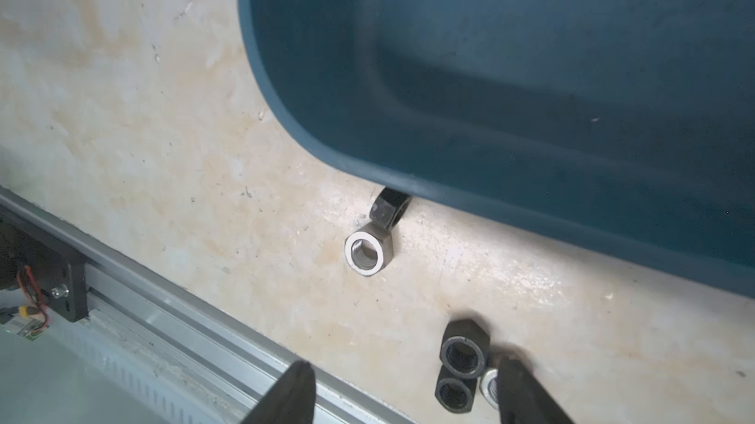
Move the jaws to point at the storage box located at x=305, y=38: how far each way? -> left: 40 millimetres and up: 83 millimetres
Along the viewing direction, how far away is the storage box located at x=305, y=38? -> roughly 119 millimetres
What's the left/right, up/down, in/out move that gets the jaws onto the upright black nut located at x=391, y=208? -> left: 9 millimetres, up: 13 millimetres and forward: 69 millimetres
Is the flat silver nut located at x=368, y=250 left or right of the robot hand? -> left
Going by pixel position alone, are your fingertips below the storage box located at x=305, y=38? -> yes
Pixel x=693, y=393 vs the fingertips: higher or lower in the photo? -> lower
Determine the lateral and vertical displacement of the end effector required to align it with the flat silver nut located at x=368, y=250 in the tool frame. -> left: 24 millimetres and down: 22 millimetres
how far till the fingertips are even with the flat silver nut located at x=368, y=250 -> roughly 83 millimetres
